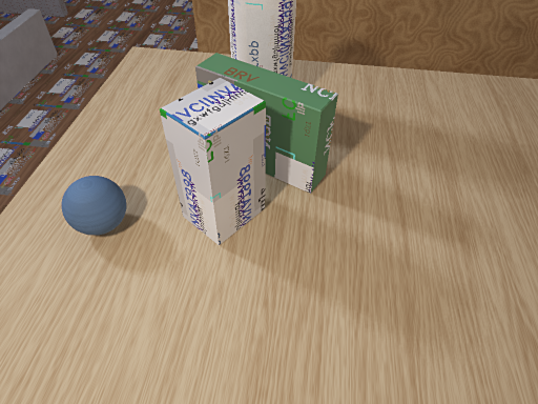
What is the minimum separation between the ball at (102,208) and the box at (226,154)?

3.6 cm

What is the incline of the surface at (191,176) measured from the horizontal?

90 deg

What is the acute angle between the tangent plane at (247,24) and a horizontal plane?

90 deg

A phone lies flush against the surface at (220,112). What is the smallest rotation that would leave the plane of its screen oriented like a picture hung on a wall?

90 deg

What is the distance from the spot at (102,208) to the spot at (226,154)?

9.1 cm

